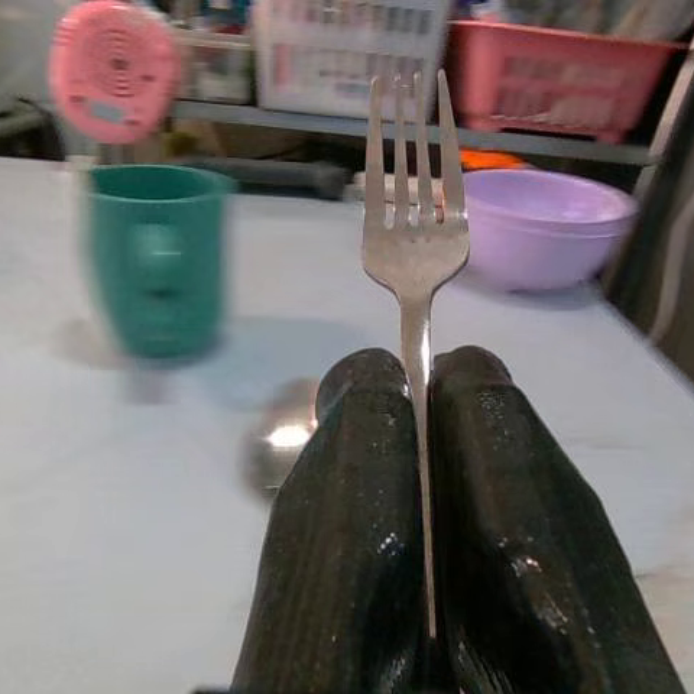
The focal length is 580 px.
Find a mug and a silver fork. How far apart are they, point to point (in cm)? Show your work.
Mug: pixel (158, 217), depth ≈ 26.8 cm
Silver fork: pixel (412, 259), depth ≈ 11.5 cm
Gap across the image ≈ 11.3 cm
Depth gap = 26.8 − 11.5 = 15.3 cm
Distance = √(gap across the image² + depth gap²) = √(11.3² + 15.3²) = 19.0 cm
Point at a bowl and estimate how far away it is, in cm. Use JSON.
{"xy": [544, 227], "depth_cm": 41.9}
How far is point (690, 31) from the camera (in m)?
0.701
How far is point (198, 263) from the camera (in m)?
0.296
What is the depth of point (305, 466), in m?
0.067
